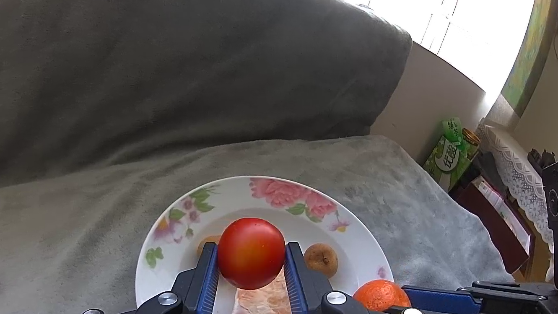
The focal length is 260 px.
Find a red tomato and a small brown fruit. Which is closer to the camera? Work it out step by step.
Red tomato: pixel (250, 253), depth ≈ 10.5 cm
Small brown fruit: pixel (320, 259), depth ≈ 17.7 cm
Depths: 10.5 < 17.7
Closer: red tomato
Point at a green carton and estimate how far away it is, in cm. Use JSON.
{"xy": [448, 156], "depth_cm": 56.5}
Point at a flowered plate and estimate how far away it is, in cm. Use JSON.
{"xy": [357, 240], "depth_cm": 19.8}
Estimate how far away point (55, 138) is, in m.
0.21
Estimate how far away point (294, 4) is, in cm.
22.5
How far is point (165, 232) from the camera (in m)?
0.17
